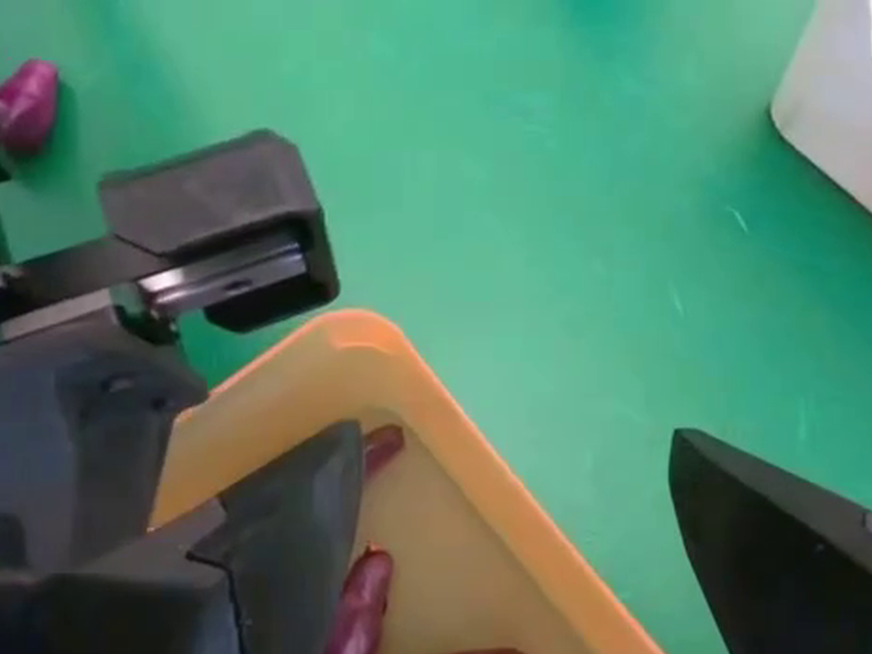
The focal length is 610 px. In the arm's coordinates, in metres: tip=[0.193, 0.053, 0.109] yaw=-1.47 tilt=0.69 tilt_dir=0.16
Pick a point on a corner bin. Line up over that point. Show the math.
Corner bin: pixel (494, 585)
Where the gripper would land: (517, 480)
Offset right in the image ≈ -0.008 m
Offset up in the image ≈ -0.028 m
Image right, in the arm's axes = (cos(yaw), sin(yaw)) = (cos(-1.47), sin(-1.47)) = (0.101, -0.995)
Image up, in the arm's axes = (-sin(yaw), cos(yaw)) = (0.995, 0.101)
Move = offset right × image right + offset up × image up = -0.008 × (0.101, -0.995) + (-0.028) × (0.995, 0.101) = (-0.029, 0.005) m
Target = tip + move = (0.193, 0.053) + (-0.029, 0.005) = (0.164, 0.058) m
Length of the move = √((-0.029)² + 0.005²) = 0.029 m
Already lined up (within 0.02 m)? 0.029 ≥ 0.02, so no
